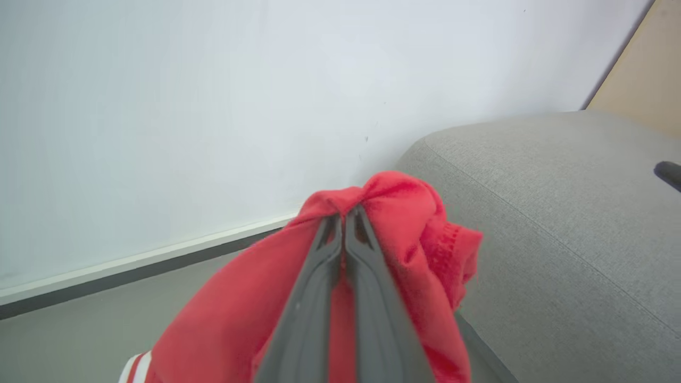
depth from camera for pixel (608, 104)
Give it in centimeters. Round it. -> 99cm
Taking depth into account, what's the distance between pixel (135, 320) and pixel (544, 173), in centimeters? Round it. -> 76cm
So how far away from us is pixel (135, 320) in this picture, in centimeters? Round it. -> 46cm
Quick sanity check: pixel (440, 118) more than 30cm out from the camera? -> yep
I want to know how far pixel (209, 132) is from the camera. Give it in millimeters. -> 417mm
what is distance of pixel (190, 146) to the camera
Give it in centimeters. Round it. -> 42cm
